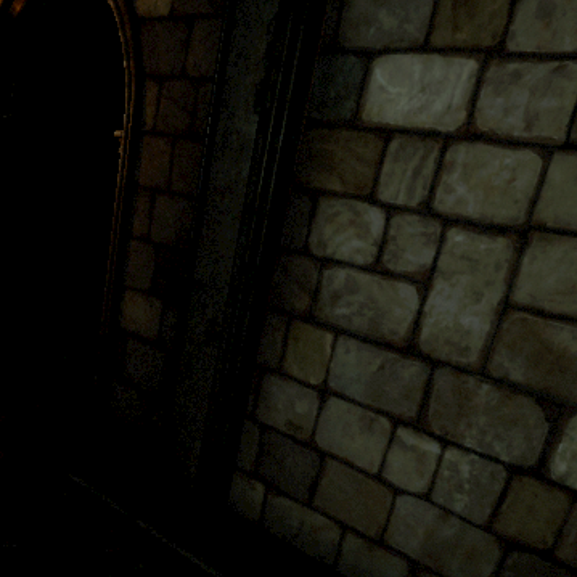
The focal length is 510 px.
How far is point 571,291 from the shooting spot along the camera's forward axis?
2.41 m

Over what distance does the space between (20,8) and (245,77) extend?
107 inches

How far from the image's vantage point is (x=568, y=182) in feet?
7.95

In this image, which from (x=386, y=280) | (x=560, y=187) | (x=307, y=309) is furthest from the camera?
(x=307, y=309)

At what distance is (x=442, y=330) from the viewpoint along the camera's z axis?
2688 mm

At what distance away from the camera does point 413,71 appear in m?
2.73

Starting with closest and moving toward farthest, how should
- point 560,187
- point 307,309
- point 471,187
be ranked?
point 560,187 < point 471,187 < point 307,309

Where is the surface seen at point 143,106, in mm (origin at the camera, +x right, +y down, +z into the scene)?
(-1004, -1219, 3583)

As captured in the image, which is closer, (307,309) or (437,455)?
(437,455)

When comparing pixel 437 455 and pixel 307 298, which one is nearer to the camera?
pixel 437 455

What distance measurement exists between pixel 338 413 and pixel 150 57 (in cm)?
264

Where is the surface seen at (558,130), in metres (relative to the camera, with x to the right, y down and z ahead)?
(1.16, -0.67, 2.44)

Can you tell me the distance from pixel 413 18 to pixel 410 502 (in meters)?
2.49

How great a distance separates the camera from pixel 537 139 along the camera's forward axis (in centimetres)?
248

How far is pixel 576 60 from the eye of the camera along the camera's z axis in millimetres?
2403

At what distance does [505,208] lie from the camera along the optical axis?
8.36ft

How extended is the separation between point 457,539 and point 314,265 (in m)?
1.66

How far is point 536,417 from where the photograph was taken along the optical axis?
249 centimetres

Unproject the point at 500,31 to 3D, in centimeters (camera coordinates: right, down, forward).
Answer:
(94, -114, 254)

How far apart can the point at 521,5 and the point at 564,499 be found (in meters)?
2.24

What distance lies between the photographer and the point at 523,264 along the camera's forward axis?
250 cm

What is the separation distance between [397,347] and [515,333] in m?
0.57
